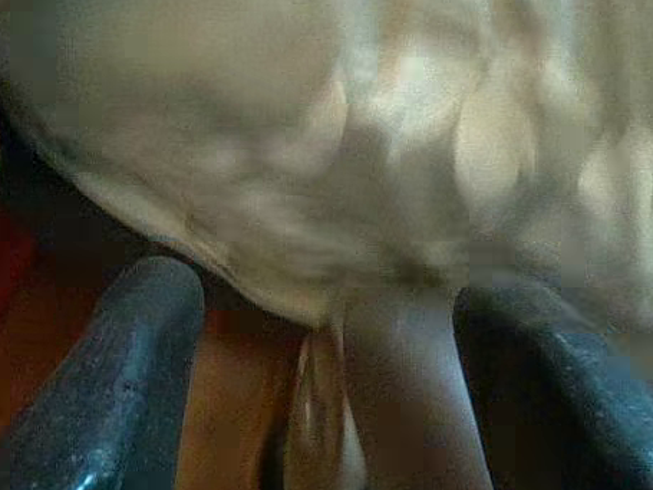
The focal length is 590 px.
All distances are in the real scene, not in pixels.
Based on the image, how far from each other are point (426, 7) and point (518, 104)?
0.042 meters

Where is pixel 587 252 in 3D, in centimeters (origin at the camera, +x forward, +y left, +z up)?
(22.4, -9.7, -0.3)

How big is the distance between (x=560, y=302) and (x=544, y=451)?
0.023 m

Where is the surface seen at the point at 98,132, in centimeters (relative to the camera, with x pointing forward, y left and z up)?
(23.4, 9.3, 4.5)

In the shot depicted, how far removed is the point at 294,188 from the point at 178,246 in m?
0.123

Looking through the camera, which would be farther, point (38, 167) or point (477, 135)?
point (38, 167)

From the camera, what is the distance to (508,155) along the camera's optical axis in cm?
19.8

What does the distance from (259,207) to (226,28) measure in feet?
0.283

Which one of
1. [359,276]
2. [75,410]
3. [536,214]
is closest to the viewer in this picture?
[75,410]

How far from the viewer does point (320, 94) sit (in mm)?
191

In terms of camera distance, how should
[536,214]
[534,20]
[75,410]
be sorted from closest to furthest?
[75,410] → [534,20] → [536,214]

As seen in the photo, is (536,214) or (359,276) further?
(359,276)

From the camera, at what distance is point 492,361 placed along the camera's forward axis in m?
0.089

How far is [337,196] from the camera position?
22.8 centimetres

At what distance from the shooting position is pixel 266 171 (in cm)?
22.5

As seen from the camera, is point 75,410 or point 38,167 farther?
point 38,167

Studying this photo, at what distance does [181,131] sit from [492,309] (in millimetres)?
155

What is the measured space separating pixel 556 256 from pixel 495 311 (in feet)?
0.521

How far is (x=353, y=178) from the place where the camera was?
0.215m

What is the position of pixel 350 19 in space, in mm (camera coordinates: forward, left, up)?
(183, -7, 69)

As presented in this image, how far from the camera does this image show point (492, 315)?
0.089 m

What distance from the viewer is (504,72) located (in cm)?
18.9

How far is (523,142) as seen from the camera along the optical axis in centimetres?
19.6
